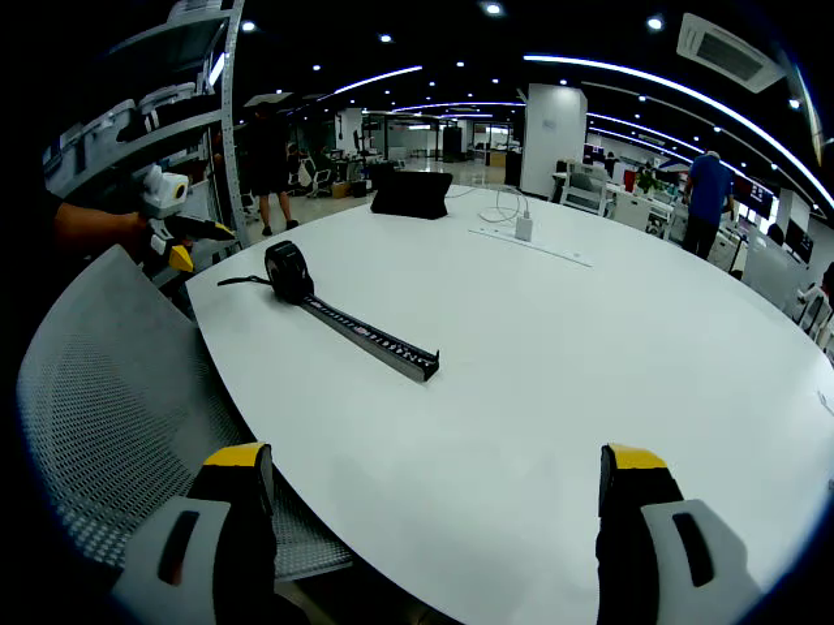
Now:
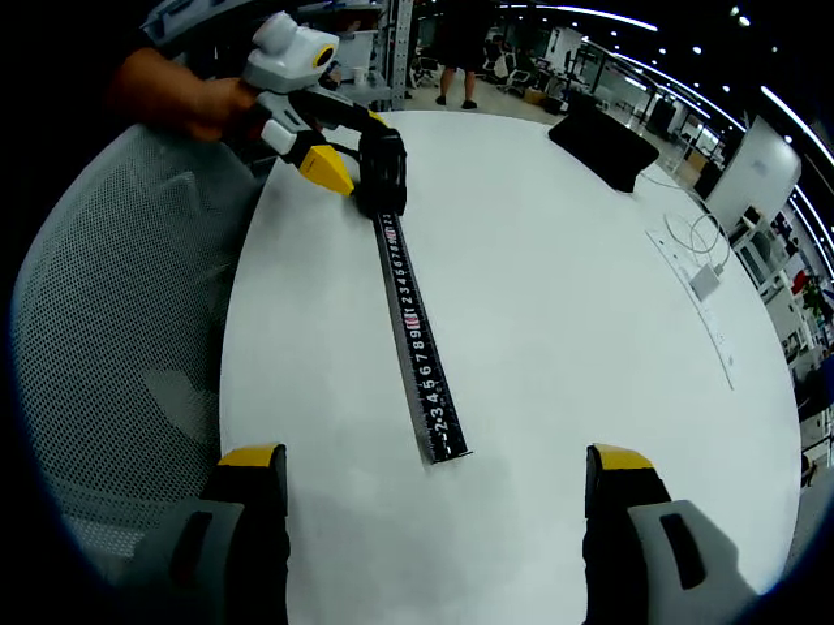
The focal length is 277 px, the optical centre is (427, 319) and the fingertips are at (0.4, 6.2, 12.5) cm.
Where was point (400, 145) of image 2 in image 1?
[294, 248]
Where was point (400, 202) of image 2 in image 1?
[310, 289]
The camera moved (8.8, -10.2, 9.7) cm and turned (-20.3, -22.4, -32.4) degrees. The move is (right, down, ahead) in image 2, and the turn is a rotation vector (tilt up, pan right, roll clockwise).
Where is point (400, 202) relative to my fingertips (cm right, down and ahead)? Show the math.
Same point in image 1: (310, 289)
Lens distortion: small
Without the rotation = (310, 289) rotated by (20.3, 22.4, 32.4) degrees = (477, 157)
Disparity in x = 477 - 400 = 77 px
Pixels from centre = 477 - 427 = 50 px
Depth = (focal length * move right - pixels from centre * move ahead) / disparity = (277 * 8.8 - 50 * 9.7) / 77 = (2437.6 - 485) / 77 = 1952.6 / 77 = 25.4 cm
Right of the camera: about -2.6 cm
Down from the camera: about -11.6 cm
Offset = (right, down, depth) - fingertips = (-2.6, -11.6, 25.4) - (0.4, 6.2, 12.5) = (-3.0, -17.8, 12.9) cm
If I closed now, would that point be between the fingertips? no
